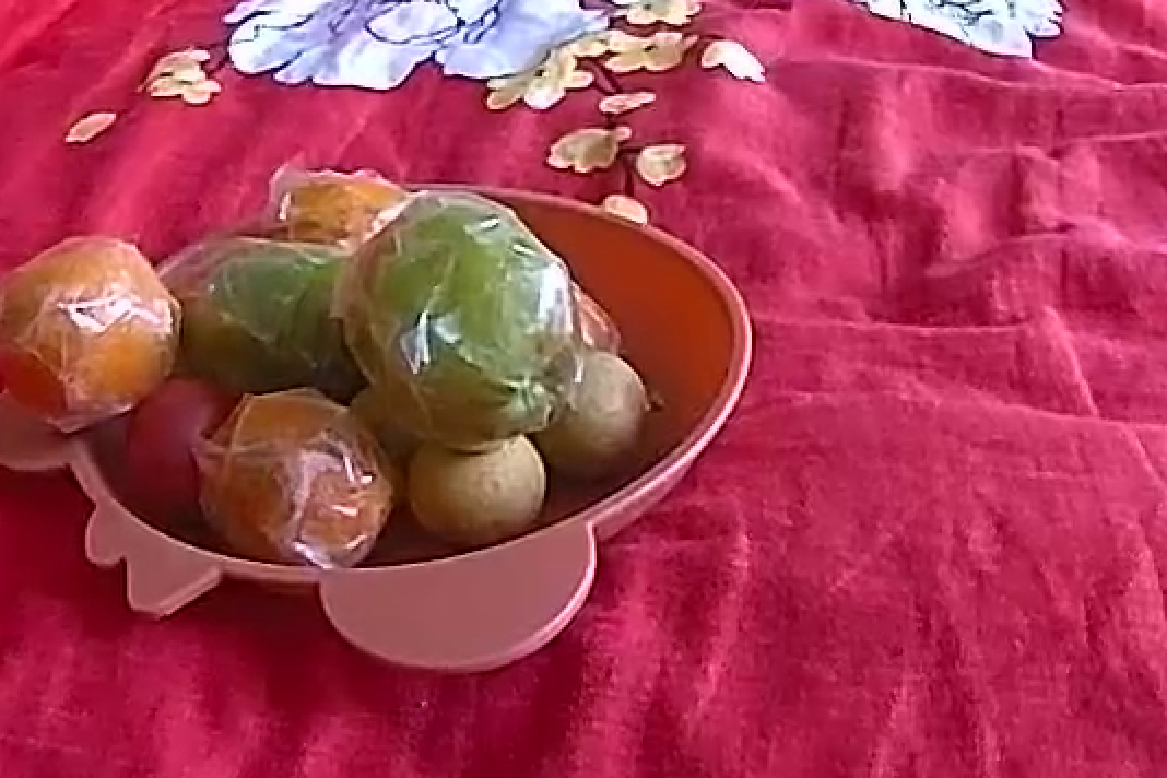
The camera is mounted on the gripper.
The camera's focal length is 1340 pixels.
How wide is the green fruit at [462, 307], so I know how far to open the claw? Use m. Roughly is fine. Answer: In reality, the green fruit at [462, 307] is 0.04 metres wide.
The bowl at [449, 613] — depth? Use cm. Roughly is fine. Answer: Seen from the camera, the bowl at [449, 613] lies at a depth of 22 centimetres.
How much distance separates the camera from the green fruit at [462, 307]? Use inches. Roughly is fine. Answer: The depth of the green fruit at [462, 307] is 9 inches.
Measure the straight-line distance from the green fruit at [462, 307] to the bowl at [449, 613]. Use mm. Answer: The segment joining the green fruit at [462, 307] and the bowl at [449, 613] has a length of 52 millimetres.
